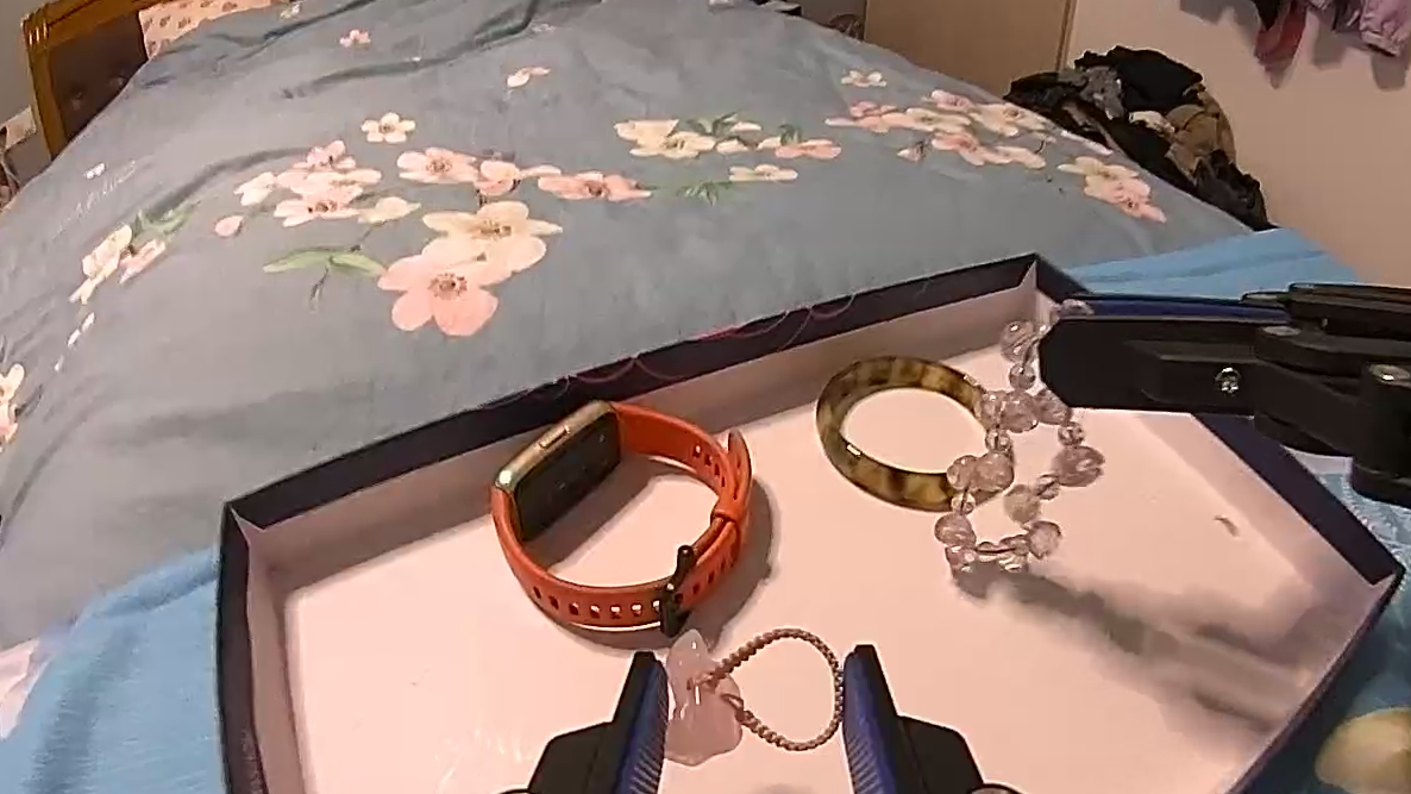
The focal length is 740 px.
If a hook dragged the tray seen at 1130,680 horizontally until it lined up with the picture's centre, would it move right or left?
left
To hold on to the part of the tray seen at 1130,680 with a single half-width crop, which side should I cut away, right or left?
left
